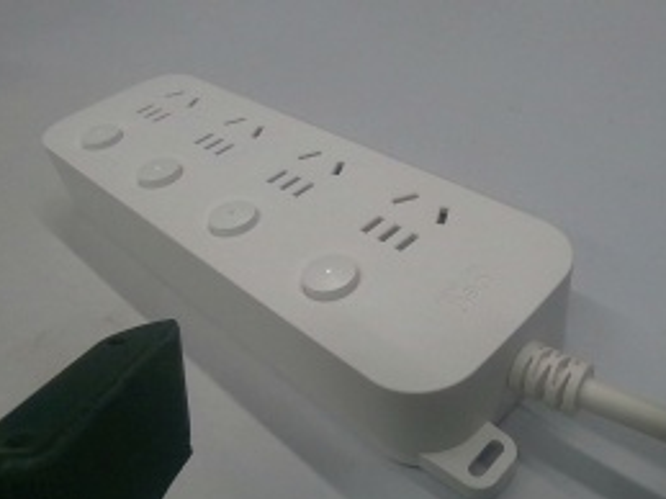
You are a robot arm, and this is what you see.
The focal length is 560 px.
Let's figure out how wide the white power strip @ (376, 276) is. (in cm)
7.4 centimeters
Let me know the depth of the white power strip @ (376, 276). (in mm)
142 millimeters
